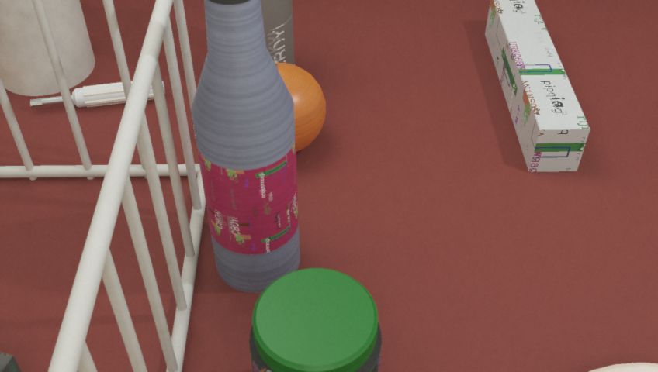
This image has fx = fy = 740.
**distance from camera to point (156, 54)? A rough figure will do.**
0.40 m.

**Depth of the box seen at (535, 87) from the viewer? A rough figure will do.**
0.60 m.

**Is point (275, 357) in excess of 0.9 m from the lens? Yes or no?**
No.

